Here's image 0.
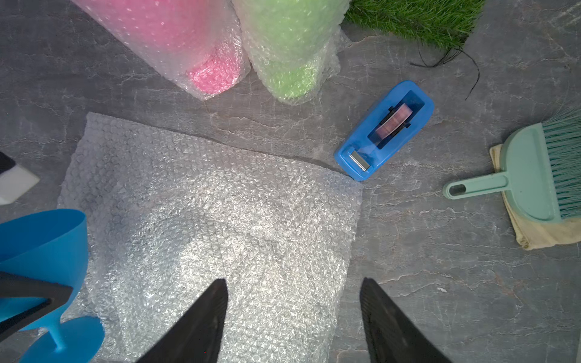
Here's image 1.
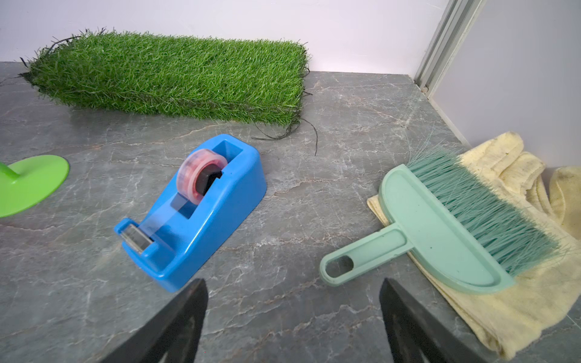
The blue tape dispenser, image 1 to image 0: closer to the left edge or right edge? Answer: right edge
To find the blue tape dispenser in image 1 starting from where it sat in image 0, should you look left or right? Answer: left
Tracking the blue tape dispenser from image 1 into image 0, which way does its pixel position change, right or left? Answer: right
